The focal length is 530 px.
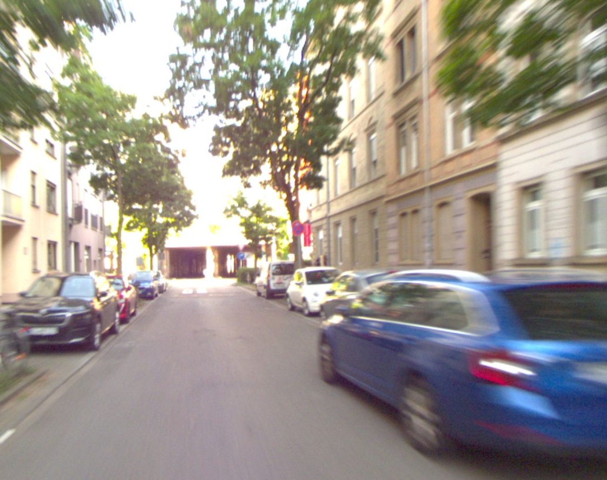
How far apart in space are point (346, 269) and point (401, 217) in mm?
7820

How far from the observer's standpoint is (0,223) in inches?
657

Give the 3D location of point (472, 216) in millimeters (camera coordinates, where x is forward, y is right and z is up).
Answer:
(17505, 4808, 640)

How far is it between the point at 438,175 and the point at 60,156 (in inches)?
690

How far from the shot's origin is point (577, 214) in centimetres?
1305

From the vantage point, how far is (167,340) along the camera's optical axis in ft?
38.7

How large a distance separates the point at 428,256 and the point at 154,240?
76.7ft

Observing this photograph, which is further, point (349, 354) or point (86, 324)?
point (86, 324)

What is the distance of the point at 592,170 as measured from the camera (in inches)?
499

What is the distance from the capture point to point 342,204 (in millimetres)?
30703

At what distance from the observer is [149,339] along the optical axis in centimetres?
1211

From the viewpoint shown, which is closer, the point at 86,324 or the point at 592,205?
the point at 86,324

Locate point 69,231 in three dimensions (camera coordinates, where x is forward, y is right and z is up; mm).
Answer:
(25609, -12220, 501)

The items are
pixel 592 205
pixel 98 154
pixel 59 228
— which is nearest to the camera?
pixel 592 205

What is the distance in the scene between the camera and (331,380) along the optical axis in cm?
653

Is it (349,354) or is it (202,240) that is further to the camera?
(202,240)

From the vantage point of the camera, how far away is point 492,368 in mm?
3772

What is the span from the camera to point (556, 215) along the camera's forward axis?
13.6 meters

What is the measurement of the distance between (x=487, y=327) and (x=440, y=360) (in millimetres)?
452

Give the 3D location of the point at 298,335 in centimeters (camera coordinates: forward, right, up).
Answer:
(1338, -25, -240)

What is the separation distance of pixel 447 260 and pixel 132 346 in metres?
11.7

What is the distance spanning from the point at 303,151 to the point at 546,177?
7737 millimetres

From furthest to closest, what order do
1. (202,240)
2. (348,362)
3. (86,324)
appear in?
1. (202,240)
2. (86,324)
3. (348,362)
